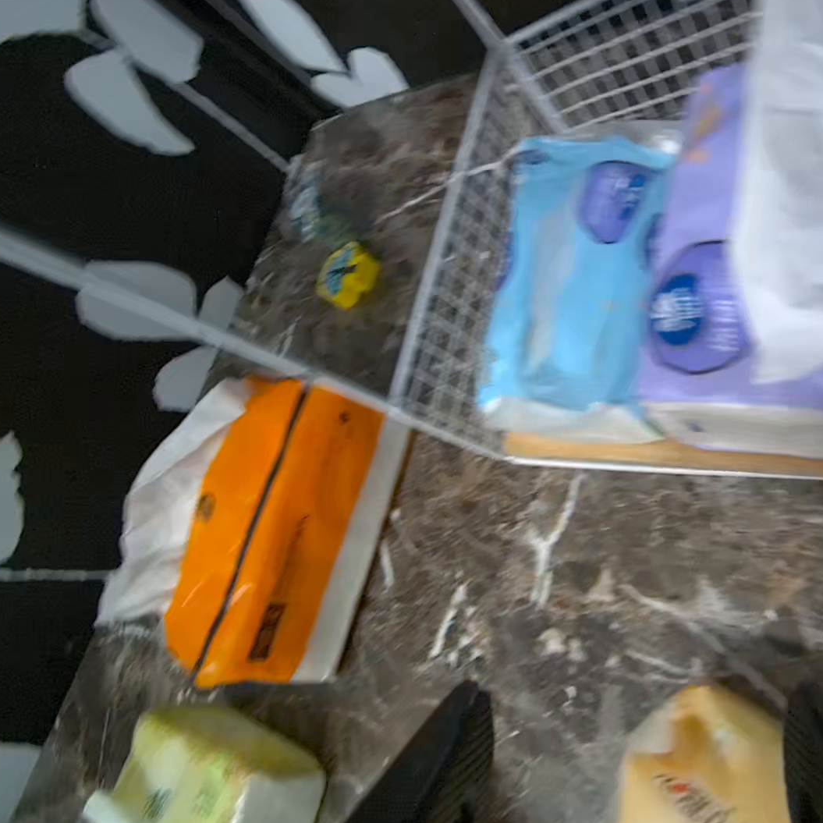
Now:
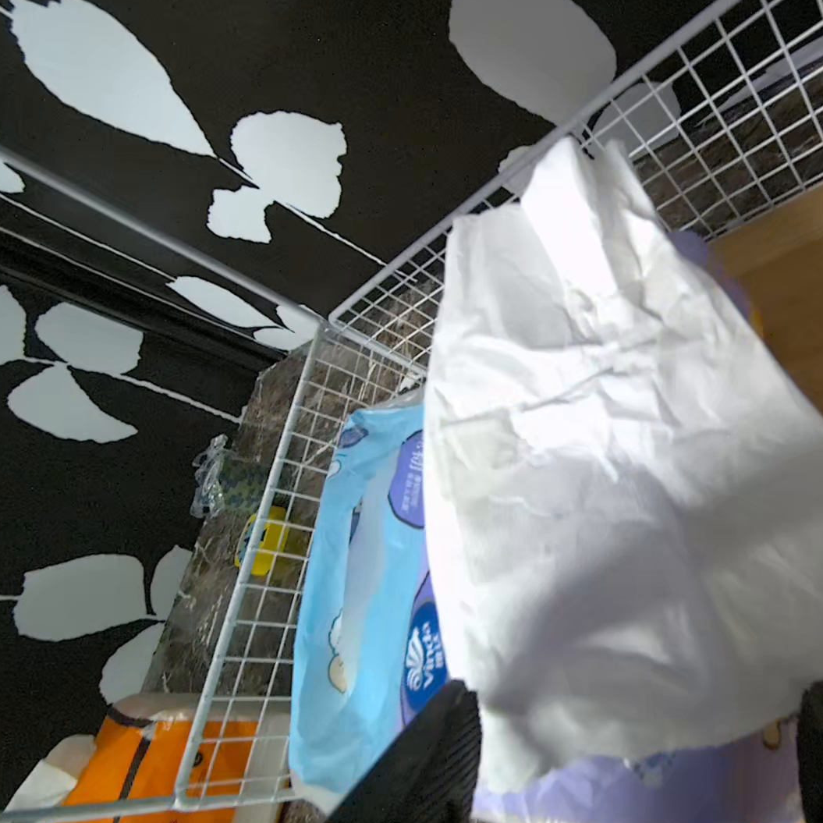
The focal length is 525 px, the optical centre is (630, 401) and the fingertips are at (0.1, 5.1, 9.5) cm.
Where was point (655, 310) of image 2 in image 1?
out of view
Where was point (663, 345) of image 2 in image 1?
out of view
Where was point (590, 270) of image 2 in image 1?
out of view
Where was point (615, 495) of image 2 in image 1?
out of view
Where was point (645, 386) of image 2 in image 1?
out of view
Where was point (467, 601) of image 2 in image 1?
[783, 240]
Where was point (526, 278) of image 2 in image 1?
out of view
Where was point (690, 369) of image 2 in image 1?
out of view
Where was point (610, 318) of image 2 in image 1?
out of view
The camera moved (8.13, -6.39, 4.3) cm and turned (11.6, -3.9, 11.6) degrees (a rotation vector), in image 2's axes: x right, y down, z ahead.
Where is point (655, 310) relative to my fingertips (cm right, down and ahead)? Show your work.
Same point in image 1: out of view, so can't triangulate
Estimated depth ≈ 12.5 cm
Right of the camera ≈ 0.6 cm
Down from the camera ≈ -2.0 cm
From the fingertips = (right, down, depth) - fingertips = (0.6, -2.0, 12.5) - (0.1, 5.1, 9.5) = (0.5, -7.1, 3.0) cm
Between the fingers? no
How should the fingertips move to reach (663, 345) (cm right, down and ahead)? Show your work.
Same point in image 1: out of view, so can't triangulate
Estimated depth ≈ 11.9 cm
Right of the camera = (x - centre x) · depth / focal length = (663 - 630) · 11.9 / 525 = 0.7 cm
Down from the camera = (y - centre y) · depth / focal length = (345 - 401) · 11.9 / 525 = -1.3 cm
From the fingertips = (right, down, depth) - fingertips = (0.7, -1.3, 11.9) - (0.1, 5.1, 9.5) = (0.6, -6.4, 2.4) cm
Between the fingers? no
